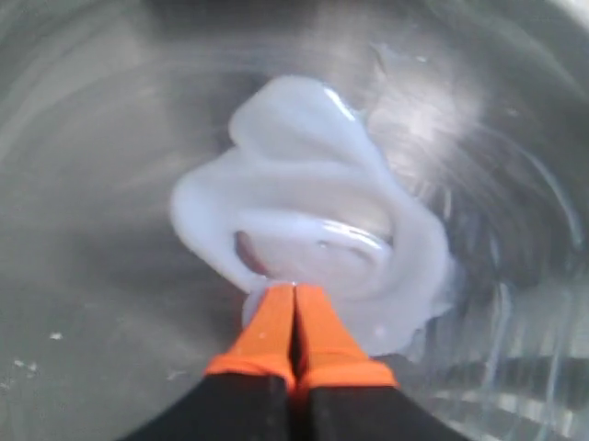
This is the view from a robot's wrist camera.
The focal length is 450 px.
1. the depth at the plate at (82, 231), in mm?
approximately 114 mm
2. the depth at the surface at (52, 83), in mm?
approximately 104 mm
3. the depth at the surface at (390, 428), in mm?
approximately 62 mm
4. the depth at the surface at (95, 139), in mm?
approximately 109 mm
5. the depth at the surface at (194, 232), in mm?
approximately 116 mm
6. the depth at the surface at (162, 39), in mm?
approximately 104 mm
